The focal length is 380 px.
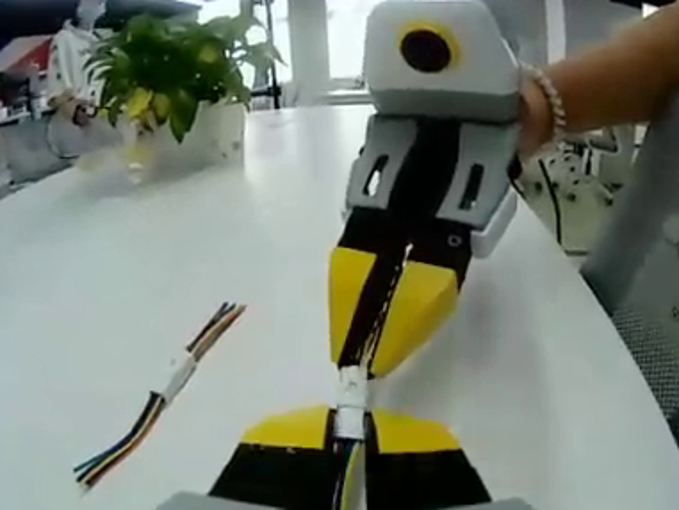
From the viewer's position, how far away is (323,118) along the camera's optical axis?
1245 millimetres

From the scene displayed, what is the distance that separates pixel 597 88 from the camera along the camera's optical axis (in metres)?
0.201

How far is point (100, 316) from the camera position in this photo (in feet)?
0.805

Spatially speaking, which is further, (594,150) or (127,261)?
(594,150)

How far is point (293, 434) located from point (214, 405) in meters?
0.104

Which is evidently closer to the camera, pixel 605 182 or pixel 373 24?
pixel 373 24

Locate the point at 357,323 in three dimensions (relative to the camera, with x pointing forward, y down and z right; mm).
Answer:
(145, 27, 7)

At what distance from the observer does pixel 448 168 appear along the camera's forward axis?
173mm

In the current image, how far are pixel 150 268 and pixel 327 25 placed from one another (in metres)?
5.035

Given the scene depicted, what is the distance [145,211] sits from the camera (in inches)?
18.20

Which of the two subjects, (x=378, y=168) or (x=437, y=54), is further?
(x=378, y=168)

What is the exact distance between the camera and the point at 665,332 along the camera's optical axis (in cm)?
16.8

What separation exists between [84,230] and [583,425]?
21.46 inches

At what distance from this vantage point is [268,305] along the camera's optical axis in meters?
0.253

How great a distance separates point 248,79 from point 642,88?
0.660 meters

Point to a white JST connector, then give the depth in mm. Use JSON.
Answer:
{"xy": [350, 403], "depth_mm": 127}

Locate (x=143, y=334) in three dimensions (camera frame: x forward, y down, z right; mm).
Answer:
(226, 55, -132)

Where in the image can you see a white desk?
(22, 327)

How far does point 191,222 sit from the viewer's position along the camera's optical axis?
0.409 metres
